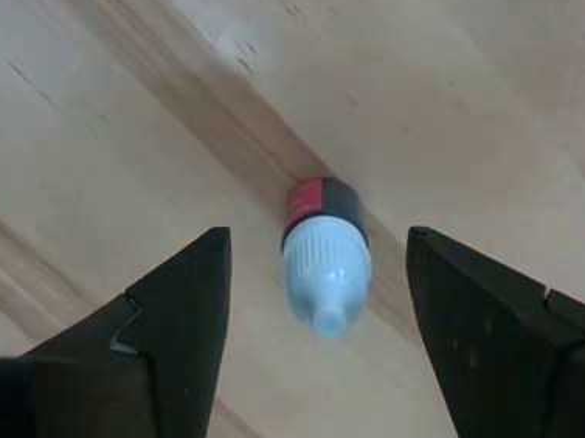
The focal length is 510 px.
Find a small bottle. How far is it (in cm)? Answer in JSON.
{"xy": [326, 269], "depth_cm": 8.9}
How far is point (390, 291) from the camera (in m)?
0.134
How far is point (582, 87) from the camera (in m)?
0.115
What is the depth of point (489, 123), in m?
0.119
